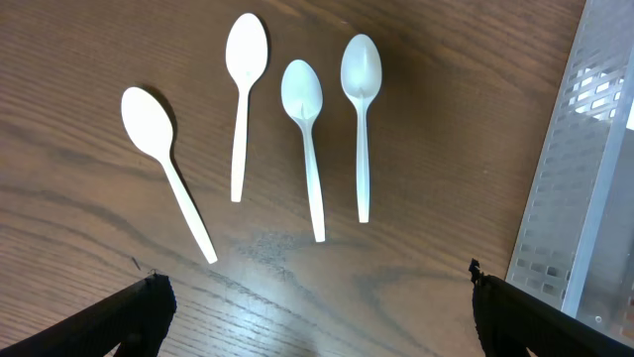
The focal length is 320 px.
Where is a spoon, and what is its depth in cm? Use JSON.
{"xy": [146, 119], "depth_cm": 28.3}
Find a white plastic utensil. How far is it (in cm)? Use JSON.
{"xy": [362, 74], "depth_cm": 29.1}
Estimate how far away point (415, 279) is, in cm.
28.9
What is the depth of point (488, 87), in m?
0.304
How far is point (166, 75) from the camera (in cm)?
29.4
